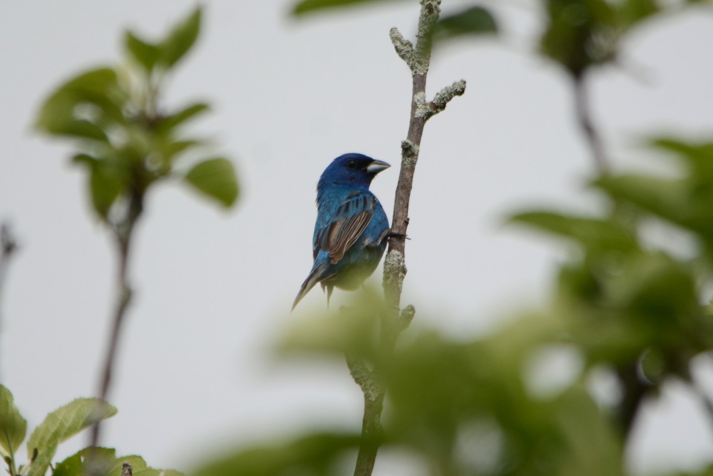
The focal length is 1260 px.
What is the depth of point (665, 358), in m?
0.325
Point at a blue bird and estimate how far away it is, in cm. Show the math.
Location: (346, 226)
Endpoints: (328, 303), (359, 154)
Apparent span = sqrt((359 - 328)^2 + (303 - 154)^2) = 152 px
True span ≈ 10.8 cm
Depth = focal length * true span / apparent span = 1260 * 10.8 / 152 = 89.5 cm
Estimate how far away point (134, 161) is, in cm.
45.6
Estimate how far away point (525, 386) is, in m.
0.308
